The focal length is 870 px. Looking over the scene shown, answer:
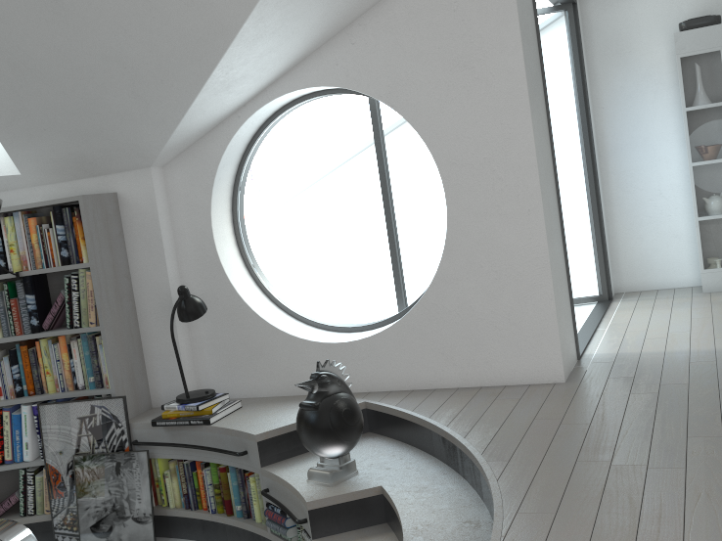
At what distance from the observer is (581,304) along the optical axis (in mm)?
7037

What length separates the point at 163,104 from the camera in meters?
4.58

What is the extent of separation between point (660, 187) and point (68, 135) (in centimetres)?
469

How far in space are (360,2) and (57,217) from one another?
215cm

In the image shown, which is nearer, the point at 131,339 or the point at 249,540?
the point at 249,540

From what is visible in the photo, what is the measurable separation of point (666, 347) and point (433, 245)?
37055mm

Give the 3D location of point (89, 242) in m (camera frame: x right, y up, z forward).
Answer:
(-1.58, 0.16, 4.98)

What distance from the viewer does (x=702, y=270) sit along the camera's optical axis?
266 inches

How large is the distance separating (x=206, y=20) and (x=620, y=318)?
3.70m

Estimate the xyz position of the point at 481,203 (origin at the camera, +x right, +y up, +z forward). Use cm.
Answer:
(64, 35, 463)

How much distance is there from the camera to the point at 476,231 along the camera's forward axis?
4.65 metres

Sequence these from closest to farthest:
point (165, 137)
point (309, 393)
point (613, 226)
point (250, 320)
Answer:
1. point (309, 393)
2. point (165, 137)
3. point (250, 320)
4. point (613, 226)

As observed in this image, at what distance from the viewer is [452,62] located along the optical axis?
4580mm

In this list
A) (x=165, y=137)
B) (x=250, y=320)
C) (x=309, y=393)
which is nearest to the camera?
(x=309, y=393)

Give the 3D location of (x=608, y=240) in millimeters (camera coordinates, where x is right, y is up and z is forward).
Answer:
(2062, 254, 7324)

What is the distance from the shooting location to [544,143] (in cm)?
478

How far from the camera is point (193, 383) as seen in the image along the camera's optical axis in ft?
17.6

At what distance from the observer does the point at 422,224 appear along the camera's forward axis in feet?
138

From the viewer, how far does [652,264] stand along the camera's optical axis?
7.26 m

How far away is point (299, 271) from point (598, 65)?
18.9m

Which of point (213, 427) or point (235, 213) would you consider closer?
point (213, 427)

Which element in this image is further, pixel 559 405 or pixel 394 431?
pixel 394 431

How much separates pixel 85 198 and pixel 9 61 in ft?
3.07
